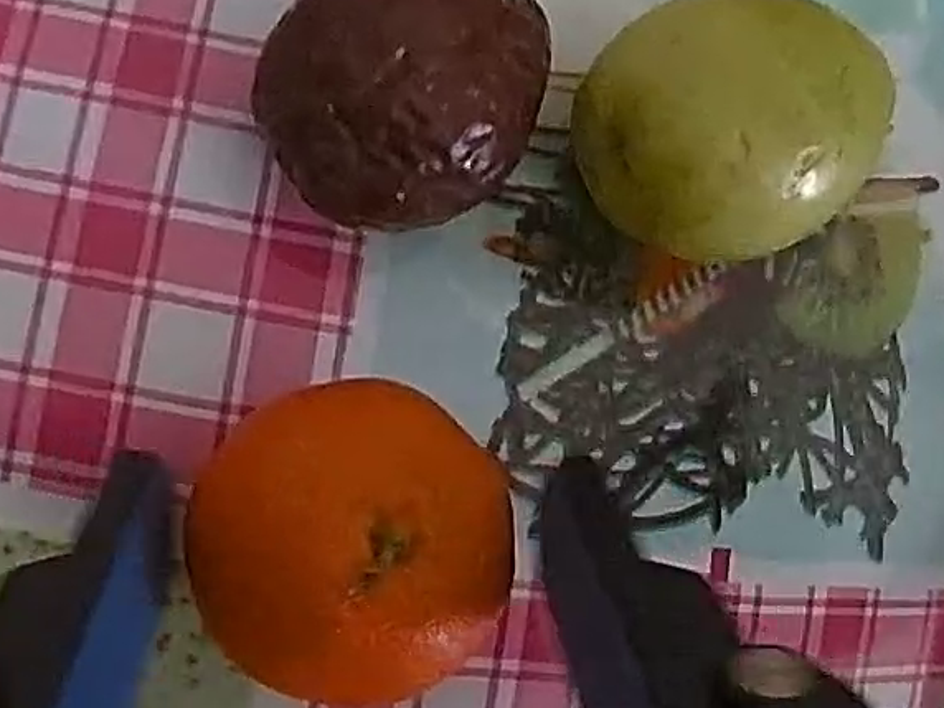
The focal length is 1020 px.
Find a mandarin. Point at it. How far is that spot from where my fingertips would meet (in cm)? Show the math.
Where the fingertips would meet: pixel (343, 473), depth ≈ 13.1 cm
Mandarin: pixel (350, 519), depth ≈ 9.8 cm
Ahead = object depth - fingertip depth = 9.8 - 13.1 = -3.3 cm
Right of the fingertips ≈ 0.1 cm
Down from the fingertips ≈ -0.4 cm
Straight-line distance = √(ahead² + right² + down²) = √((-3.3)² + 0.1² + (-0.4)²) = 3.3 cm
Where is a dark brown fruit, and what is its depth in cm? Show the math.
Position in the image: (406, 80)
Edges: (255, 81), (537, 111)
Apparent size = √((537 - 255)² + (111 - 81)²) = 284 px
Actual size ≈ 3.4 cm
Distance from the camera = focal length · actual size / apparent size = 1020 · 3.4 / 284 = 12.2 cm
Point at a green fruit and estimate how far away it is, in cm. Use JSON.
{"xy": [736, 116], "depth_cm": 11.3}
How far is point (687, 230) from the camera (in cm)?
11.9
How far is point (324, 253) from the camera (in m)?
0.132
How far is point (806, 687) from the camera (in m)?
0.071
